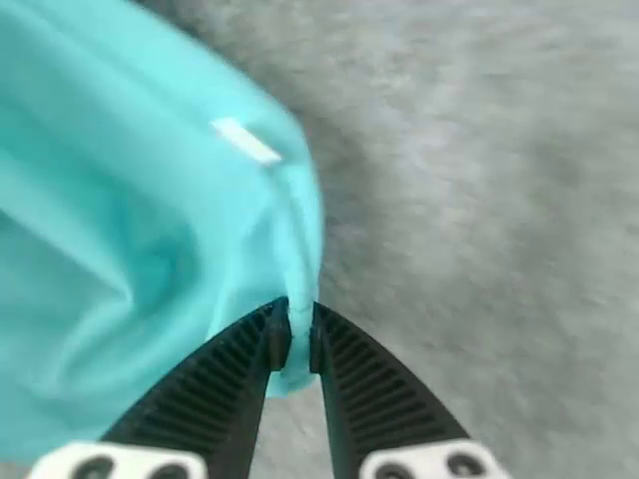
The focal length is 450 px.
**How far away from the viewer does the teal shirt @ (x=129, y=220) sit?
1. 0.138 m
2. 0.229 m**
1

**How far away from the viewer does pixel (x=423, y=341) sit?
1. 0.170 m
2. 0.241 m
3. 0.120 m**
1

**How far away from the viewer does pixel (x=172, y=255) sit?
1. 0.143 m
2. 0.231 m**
1

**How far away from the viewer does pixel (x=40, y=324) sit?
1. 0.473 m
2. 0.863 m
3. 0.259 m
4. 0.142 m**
4

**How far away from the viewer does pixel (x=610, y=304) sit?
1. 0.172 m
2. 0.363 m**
1

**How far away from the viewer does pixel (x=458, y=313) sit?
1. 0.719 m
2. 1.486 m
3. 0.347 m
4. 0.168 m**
4

